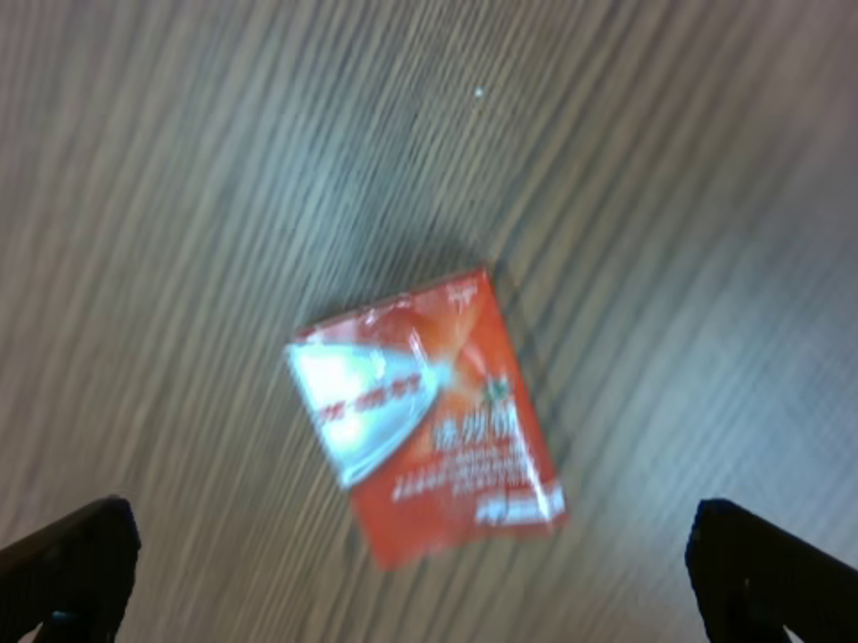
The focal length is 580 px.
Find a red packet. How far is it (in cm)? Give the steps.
Pixel: (406, 372)
Endpoints: (331, 461), (529, 393)
Span in pixels = sqrt((529 - 331)^2 + (461 - 393)^2) = 209 px
Physical span: about 6.9 cm
Depth = focal length * physical span / span in pixels = 580 * 6.9 / 209 = 19.1 cm
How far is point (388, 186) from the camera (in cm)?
20.0
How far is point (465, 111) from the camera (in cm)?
19.2
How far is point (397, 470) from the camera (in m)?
0.194
